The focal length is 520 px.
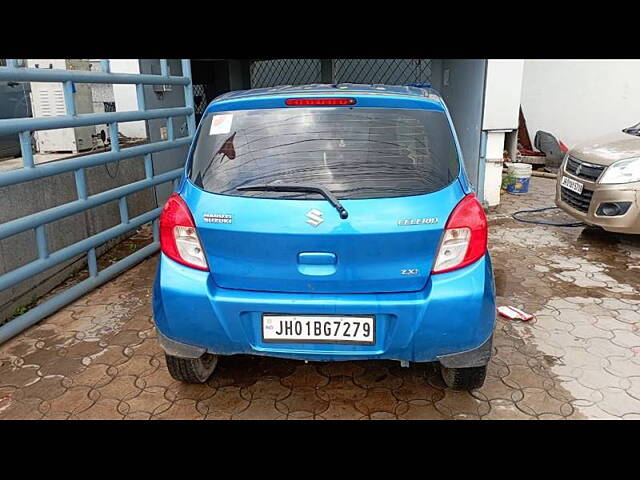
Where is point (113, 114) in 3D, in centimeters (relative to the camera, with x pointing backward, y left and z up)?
(-399, 159, 97)

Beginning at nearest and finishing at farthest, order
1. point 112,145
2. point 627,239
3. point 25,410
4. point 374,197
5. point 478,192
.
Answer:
point 374,197 → point 25,410 → point 112,145 → point 627,239 → point 478,192

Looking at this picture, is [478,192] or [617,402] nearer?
[617,402]

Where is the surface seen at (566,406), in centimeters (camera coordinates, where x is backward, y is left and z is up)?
(-260, -124, -84)

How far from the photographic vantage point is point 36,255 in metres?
3.97

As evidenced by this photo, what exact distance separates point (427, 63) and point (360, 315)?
5.82 m

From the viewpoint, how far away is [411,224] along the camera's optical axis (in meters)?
2.16

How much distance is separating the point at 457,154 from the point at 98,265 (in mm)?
3514

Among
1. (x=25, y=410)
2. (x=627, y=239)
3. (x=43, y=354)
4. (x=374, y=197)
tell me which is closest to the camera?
(x=374, y=197)

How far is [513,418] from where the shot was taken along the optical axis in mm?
2520

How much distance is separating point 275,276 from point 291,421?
781mm

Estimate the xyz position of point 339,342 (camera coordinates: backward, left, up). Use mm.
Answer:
(-2248, -85, -446)

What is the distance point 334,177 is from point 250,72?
6.70 metres

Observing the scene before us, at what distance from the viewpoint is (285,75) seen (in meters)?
8.12

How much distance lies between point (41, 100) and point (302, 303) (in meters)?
3.84

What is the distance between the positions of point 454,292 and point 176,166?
4.59 metres

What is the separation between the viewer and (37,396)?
2.74 m

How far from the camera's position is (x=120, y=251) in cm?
507

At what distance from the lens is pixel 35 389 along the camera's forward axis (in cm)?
281

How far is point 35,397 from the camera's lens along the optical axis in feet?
8.97

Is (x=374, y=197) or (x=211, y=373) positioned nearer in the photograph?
(x=374, y=197)

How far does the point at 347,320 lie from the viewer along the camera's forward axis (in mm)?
2223
